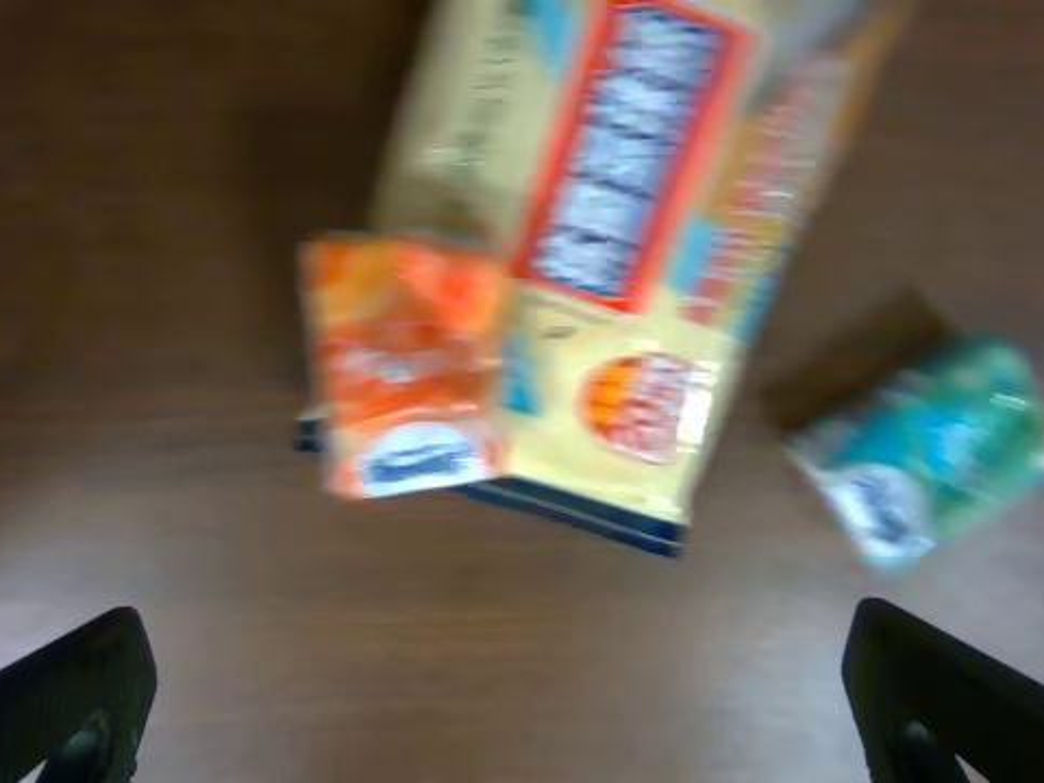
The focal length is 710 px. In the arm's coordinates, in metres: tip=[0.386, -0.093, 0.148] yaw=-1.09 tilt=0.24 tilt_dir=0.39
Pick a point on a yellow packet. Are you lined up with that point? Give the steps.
Yellow packet: pixel (644, 259)
Going straight down, the gripper lands at: (492, 426)
Error right in the image ≈ 0.045 m
Error up in the image ≈ 0.048 m
Image right, in the arm's axes = (cos(yaw), sin(yaw)) = (cos(-1.09), sin(-1.09)) = (0.462, -0.887)
Image up, in the arm's axes = (-sin(yaw), cos(yaw)) = (0.887, 0.462)
Move = error right × image right + error up × image up = 0.045 × (0.462, -0.887) + 0.048 × (0.887, 0.462) = (0.063, -0.018) m
Target = tip + move = (0.386, -0.093) + (0.063, -0.018) = (0.449, -0.111) m
Length of the move = √(0.063² + (-0.018)²) = 0.066 m
Lined up (within 0.02 m)? 0.066 ≥ 0.02, so no
